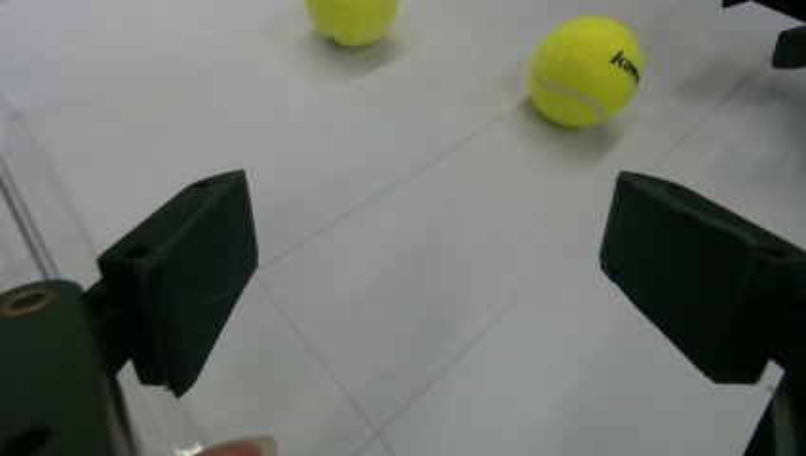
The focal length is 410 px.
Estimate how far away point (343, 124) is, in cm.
25.9
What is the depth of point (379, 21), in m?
0.279
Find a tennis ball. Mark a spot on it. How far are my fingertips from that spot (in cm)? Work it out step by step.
Where the fingertips would meet: at (421, 210), depth ≈ 10.8 cm
Tennis ball: at (588, 61), depth ≈ 23.4 cm
Ahead = object depth − fingertip depth = 23.4 − 10.8 = 12.6 cm
Right of the fingertips ≈ 10.1 cm
Down from the fingertips ≈ -9.0 cm
Distance = √(ahead² + right² + down²) = √(12.6² + 10.1² + (-9.0)²) = 18.5 cm
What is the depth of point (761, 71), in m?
0.356
